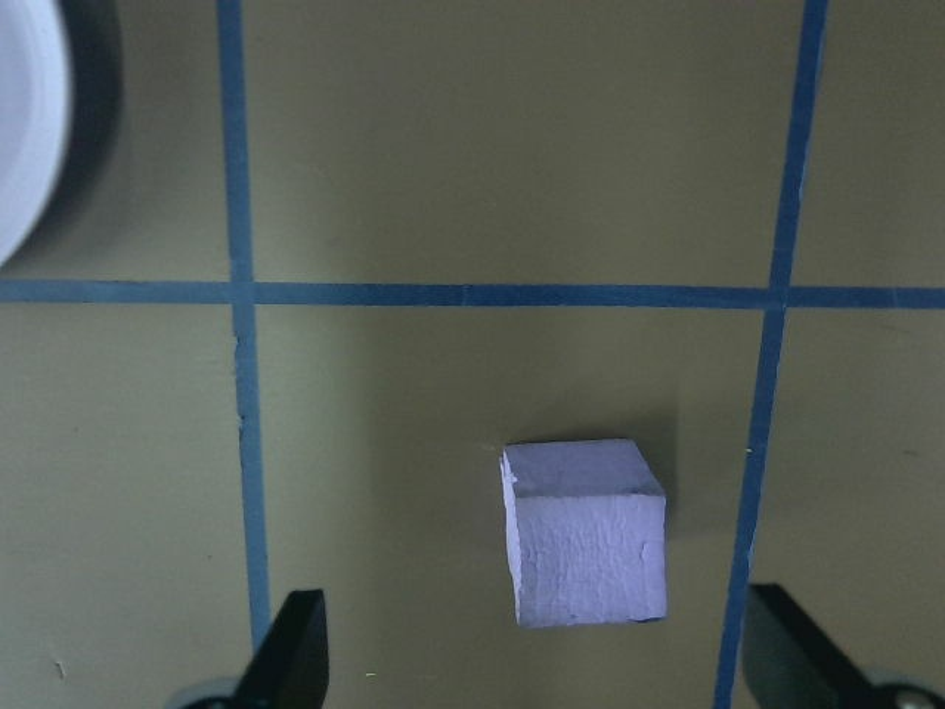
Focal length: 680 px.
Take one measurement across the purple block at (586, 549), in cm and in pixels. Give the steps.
True size ~ 7.8 cm
Endpoints: (581, 442), (591, 622)
Size in the image = sqrt((591 - 581)**2 + (622 - 442)**2) = 180 px
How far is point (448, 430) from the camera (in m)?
0.318
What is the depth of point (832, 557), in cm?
34.1
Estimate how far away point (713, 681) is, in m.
0.357
